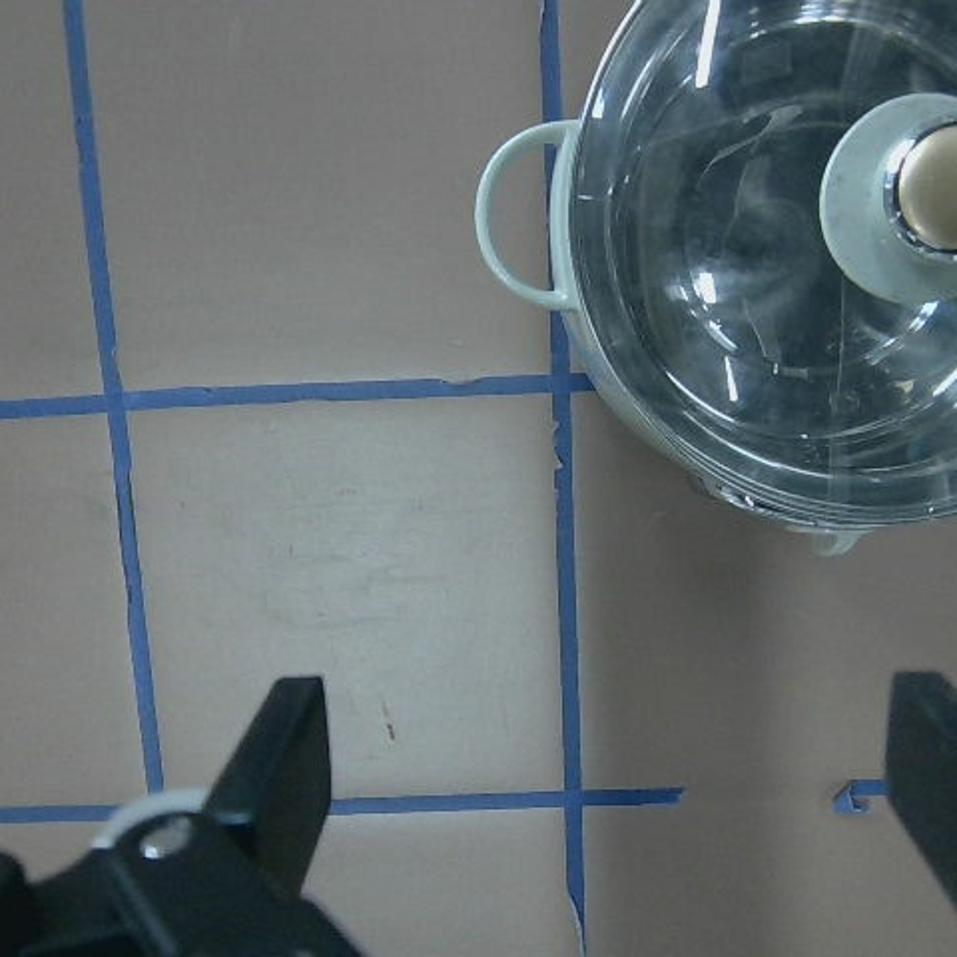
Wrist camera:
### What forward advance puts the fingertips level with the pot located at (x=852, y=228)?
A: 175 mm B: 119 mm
A

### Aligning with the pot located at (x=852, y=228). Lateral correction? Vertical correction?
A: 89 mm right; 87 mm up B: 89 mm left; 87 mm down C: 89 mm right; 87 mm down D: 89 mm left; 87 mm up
A

